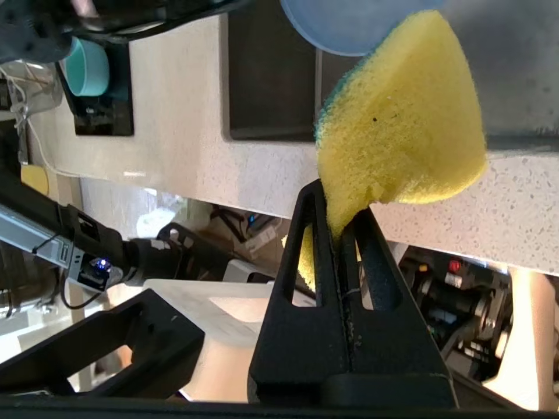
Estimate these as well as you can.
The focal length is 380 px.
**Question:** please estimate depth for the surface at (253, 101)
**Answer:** 62.5 centimetres

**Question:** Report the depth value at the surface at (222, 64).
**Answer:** 57.6 centimetres

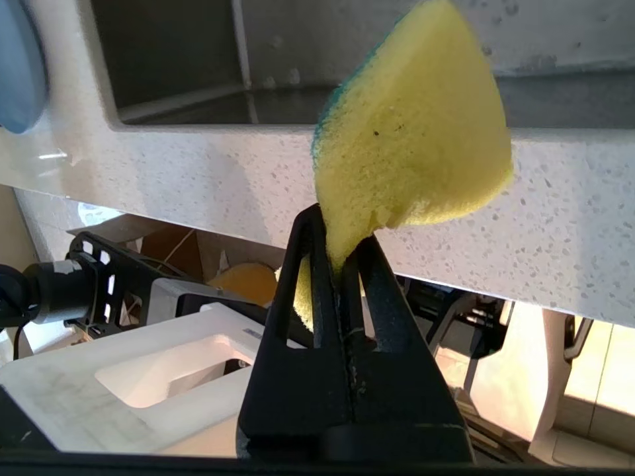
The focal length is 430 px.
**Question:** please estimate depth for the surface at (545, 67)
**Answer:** 39.6 centimetres

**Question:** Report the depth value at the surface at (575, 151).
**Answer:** 22.3 centimetres

